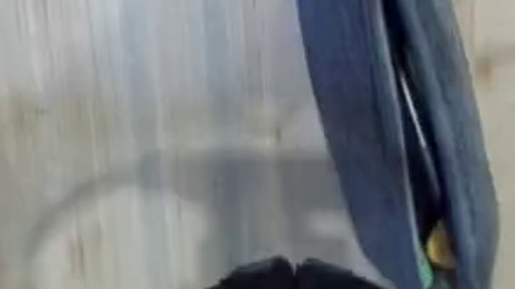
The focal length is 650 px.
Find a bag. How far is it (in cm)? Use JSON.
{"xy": [397, 119], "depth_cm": 30.3}
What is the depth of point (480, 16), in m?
0.383
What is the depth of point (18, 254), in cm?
39.1
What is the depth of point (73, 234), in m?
0.391
